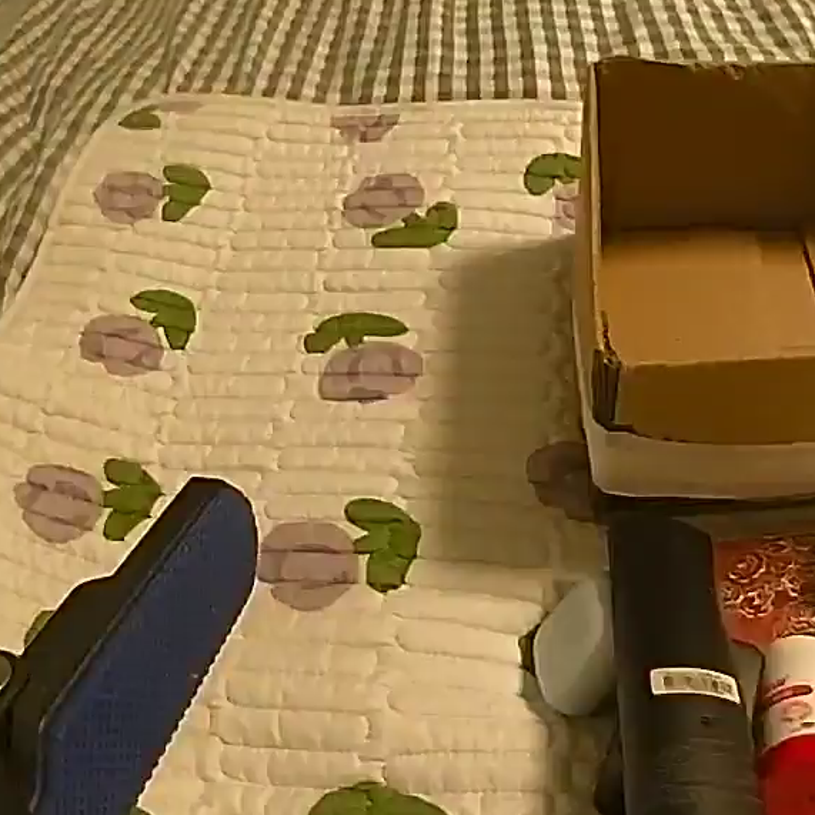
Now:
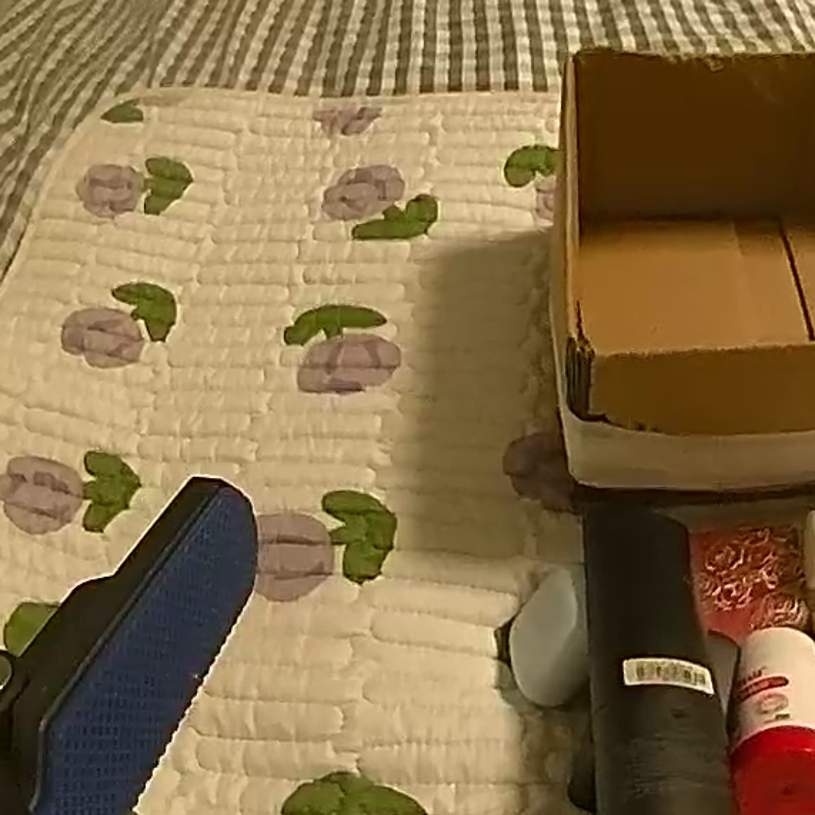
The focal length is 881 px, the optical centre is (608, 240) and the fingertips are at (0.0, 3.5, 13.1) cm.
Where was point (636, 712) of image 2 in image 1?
[663, 720]
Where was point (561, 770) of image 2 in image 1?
[587, 778]
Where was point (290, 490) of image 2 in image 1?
[313, 498]
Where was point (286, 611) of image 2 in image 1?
[311, 620]
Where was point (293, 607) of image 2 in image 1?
[318, 616]
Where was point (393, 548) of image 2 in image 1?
[417, 557]
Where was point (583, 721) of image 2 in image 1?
[609, 730]
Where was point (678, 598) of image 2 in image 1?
[703, 607]
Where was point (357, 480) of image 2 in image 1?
[380, 489]
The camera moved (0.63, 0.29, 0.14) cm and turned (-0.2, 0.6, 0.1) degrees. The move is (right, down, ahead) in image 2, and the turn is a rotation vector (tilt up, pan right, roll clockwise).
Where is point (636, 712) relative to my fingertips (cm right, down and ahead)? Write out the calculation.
Same point in image 1: (663, 720)
Lens distortion: too large to triangulate
Depth by eye ~ 22.5 cm
Right of the camera ~ 0.8 cm
Down from the camera ~ 13.4 cm
From the fingertips = (right, down, depth) - fingertips = (0.8, 13.4, 22.5) - (0.0, 3.5, 13.1) = (0.8, 9.9, 9.4) cm
Would closing now pinch that exact spot? no
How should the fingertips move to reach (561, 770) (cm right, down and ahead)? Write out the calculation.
Same point in image 1: (587, 778)
Lens distortion: too large to triangulate
Depth by eye ~ 25.6 cm
Right of the camera ~ -1.6 cm
Down from the camera ~ 17.7 cm
From the fingertips = (right, down, depth) - fingertips = (-1.6, 17.7, 25.6) - (0.0, 3.5, 13.1) = (-1.6, 14.2, 12.5) cm
Would closing now pinch that exact spot? no
